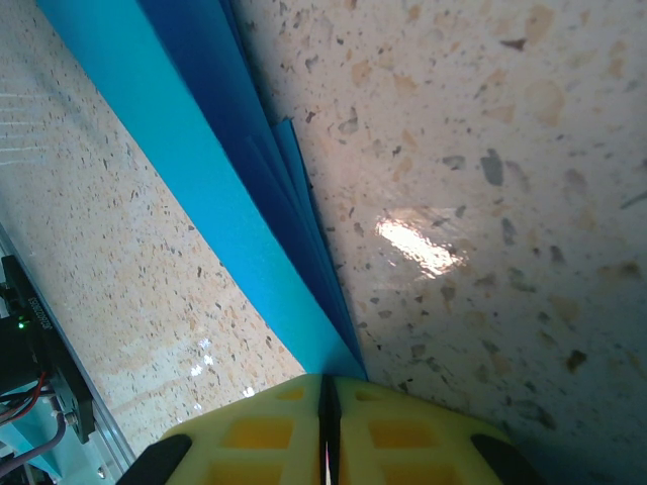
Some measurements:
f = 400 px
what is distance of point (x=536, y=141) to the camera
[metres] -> 0.052 m
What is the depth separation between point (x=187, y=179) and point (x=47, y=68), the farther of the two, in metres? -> 0.087 m
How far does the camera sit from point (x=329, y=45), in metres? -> 0.071 m
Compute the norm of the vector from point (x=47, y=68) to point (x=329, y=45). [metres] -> 0.177 m
